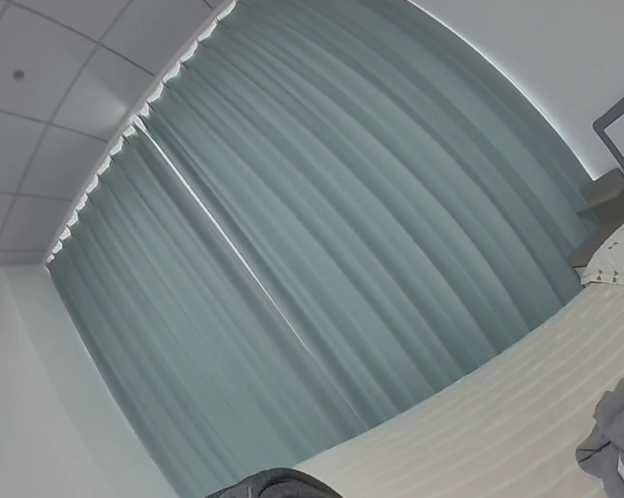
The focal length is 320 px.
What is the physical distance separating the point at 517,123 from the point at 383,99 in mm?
674

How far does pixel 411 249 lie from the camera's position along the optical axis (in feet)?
5.24

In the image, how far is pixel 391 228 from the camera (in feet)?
5.35

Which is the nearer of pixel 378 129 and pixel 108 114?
pixel 378 129

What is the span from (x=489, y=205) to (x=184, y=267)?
1.75 metres

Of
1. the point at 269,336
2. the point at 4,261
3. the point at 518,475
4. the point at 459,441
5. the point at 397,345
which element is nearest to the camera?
the point at 518,475

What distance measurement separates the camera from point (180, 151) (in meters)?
2.01

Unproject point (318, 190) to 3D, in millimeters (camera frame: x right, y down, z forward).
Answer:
(36, -311, 1744)

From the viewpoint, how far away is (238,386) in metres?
1.80

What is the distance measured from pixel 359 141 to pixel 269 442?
5.905ft

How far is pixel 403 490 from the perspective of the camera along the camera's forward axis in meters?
0.68

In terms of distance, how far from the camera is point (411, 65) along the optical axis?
5.407 ft

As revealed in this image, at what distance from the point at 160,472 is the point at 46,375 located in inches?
47.65

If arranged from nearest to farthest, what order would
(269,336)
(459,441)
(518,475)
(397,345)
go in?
(518,475) < (459,441) < (397,345) < (269,336)

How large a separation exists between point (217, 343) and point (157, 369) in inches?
23.39

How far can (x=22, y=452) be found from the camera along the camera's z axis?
1.37 metres

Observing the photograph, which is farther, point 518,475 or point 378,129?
point 378,129

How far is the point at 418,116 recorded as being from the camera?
162.8cm

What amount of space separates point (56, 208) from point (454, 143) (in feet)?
9.19

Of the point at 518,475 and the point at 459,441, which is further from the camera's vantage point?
the point at 459,441

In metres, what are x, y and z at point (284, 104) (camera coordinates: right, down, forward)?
(-0.134, -0.829, 1.824)

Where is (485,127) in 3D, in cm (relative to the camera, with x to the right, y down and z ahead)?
(86.2, -62.6, 153.9)

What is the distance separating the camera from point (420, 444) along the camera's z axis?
2.848 feet
